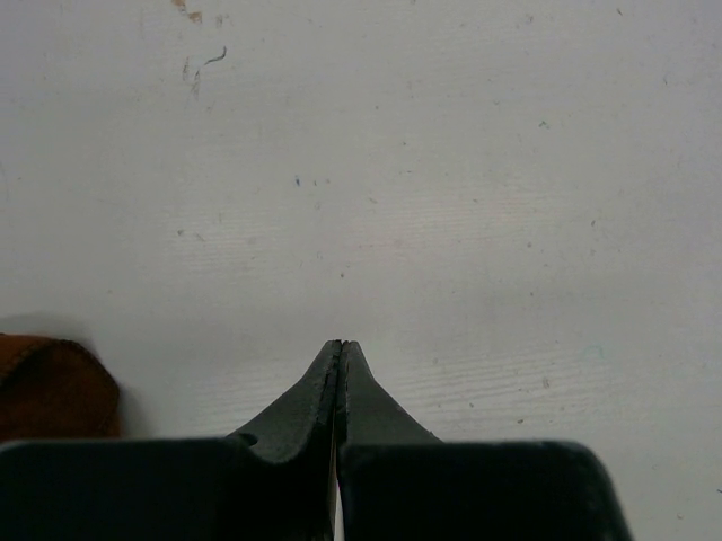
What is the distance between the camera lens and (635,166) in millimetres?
279

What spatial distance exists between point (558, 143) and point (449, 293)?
0.12 metres

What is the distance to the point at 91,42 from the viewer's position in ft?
0.86

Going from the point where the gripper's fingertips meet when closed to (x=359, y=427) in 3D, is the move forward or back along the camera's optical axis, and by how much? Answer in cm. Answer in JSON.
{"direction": "back", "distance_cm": 7.0}

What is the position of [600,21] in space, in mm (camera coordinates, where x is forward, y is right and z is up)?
(279, 149, 162)

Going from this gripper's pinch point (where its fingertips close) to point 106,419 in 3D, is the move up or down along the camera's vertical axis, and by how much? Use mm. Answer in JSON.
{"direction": "down", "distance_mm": 59}

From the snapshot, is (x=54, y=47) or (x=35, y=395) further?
(x=54, y=47)

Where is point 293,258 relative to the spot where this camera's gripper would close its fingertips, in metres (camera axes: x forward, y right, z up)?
(0.120, -0.037, 0.034)

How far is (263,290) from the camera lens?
26.8cm

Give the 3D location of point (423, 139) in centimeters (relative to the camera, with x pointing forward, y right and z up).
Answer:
(27.3, 3.4, 8.4)

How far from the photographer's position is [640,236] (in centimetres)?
27.9

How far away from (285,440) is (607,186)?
0.911 ft

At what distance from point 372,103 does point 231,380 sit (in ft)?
0.63

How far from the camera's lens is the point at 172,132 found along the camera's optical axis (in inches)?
10.45

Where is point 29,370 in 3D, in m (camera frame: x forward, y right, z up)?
(0.238, -0.186, -0.053)

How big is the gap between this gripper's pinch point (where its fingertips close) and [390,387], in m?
0.13

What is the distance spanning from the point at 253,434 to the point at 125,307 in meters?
0.23

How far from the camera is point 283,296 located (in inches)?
10.56

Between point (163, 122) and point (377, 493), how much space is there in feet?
0.94

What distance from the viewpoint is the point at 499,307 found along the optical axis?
0.27 m

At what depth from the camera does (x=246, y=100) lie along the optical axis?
26.8cm

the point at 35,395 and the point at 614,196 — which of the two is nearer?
the point at 35,395

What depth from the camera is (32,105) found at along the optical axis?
0.858 ft

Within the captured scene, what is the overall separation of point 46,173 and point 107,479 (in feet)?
0.98
